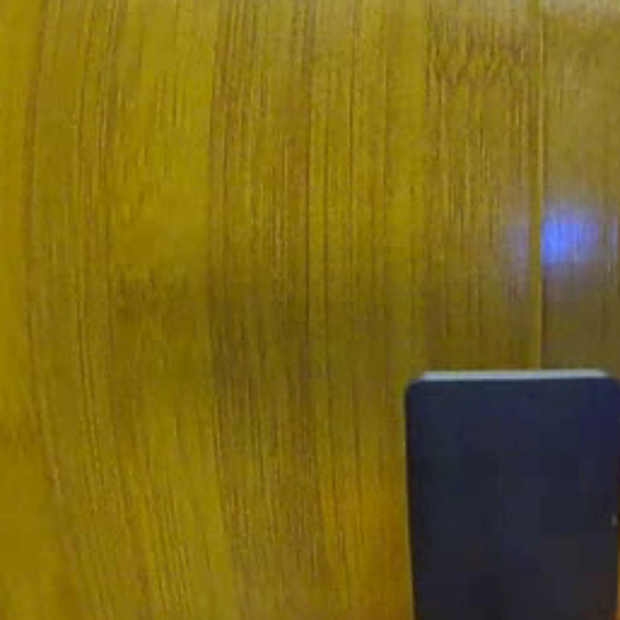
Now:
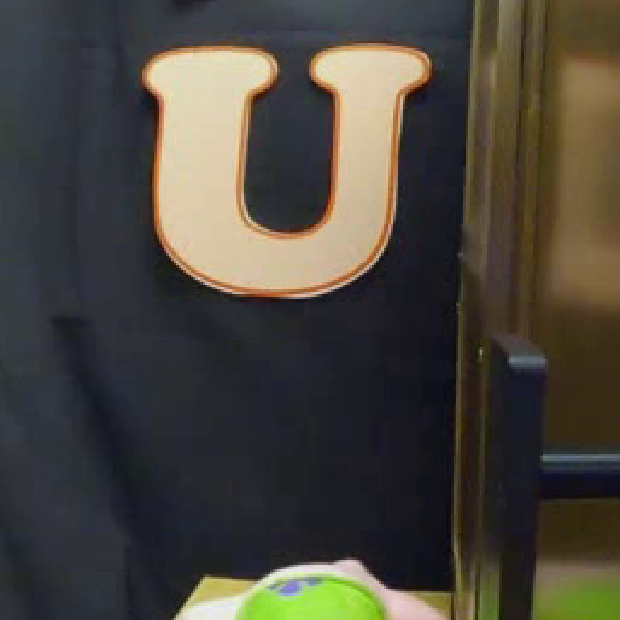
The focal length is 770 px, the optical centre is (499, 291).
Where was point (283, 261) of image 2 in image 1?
out of view
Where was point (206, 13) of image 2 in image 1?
out of view
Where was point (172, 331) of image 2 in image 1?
out of view
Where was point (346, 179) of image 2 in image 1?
out of view
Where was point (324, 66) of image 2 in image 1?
out of view
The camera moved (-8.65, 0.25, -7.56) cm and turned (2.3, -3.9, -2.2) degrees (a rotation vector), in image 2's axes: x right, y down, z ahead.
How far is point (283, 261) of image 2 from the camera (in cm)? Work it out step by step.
Match in image 1: out of view, so can't triangulate
Depth by eye ≈ 29.2 cm
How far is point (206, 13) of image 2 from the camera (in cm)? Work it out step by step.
Match in image 1: out of view, so can't triangulate
Depth by eye ≈ 28.2 cm
